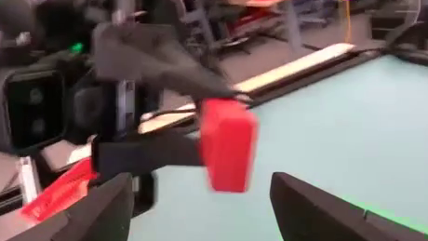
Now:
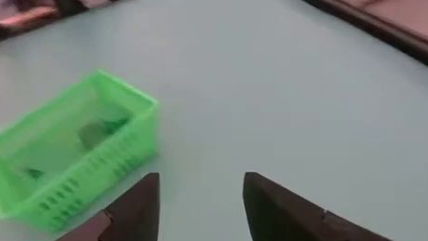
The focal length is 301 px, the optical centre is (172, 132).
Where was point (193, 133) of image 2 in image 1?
out of view
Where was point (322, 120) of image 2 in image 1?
out of view
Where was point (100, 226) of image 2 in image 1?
on the gripper
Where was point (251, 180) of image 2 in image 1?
on the gripper
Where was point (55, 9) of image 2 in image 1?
[195, 116]
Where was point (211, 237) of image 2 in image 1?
out of view
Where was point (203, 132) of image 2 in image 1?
out of view
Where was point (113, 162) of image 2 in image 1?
out of view
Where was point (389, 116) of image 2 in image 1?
out of view
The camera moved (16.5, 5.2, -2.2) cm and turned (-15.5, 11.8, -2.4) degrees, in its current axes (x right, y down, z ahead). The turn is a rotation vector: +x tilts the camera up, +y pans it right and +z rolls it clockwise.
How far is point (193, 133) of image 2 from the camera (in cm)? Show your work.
Same point in image 1: out of view, so can't triangulate
Depth by eye ≈ 30.6 cm
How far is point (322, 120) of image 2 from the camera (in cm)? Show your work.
Same point in image 1: out of view, so can't triangulate
Depth by eye ≈ 27.8 cm
